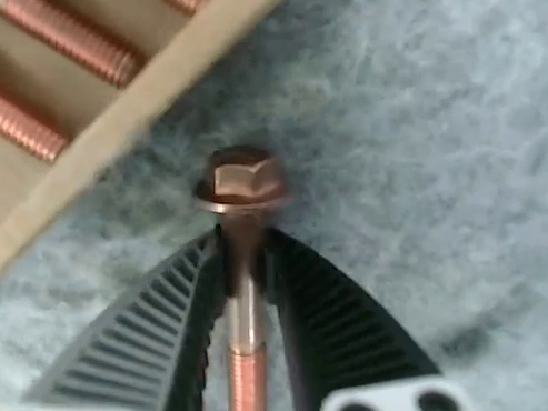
Measured in 3D, the distance from point <53, 32> to the copper bolt at <242, 286> is 2.5 inches.
The distance from point <17, 307> to point <525, 306> is 4.6 inches.
From the viewpoint of this photo, point <515, 34> is 3.7 inches away.
The copper bolt at <242, 286> is at a depth of 4.5 inches.
Measured from the camera, point <494, 183> is 4.1 inches away.
The distance from the camera to point <375, 119> is 4.0 inches.
